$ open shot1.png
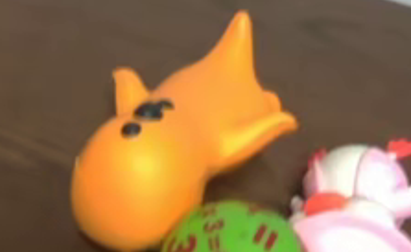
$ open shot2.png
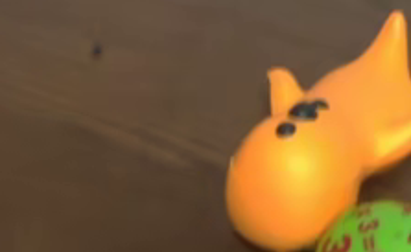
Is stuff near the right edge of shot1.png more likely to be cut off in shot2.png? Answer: Yes.
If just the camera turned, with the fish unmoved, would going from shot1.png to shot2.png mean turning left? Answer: Yes.
